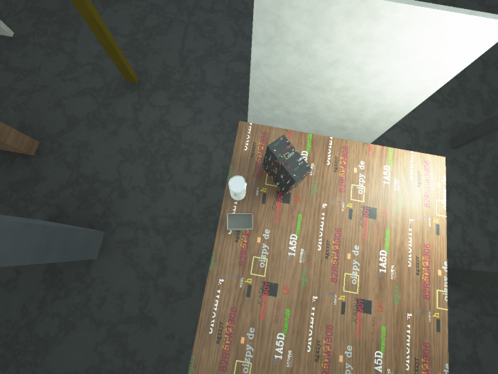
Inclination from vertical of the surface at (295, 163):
90°
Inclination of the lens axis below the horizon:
76°
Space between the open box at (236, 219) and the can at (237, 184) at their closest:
5cm
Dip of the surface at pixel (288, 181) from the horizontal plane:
90°
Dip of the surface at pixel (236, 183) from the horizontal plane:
0°
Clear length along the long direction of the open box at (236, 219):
8cm
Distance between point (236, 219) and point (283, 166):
26cm
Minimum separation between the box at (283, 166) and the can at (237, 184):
10cm
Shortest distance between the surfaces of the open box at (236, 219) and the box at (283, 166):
13cm
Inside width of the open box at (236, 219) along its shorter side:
5cm
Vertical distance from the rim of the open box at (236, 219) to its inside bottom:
3cm
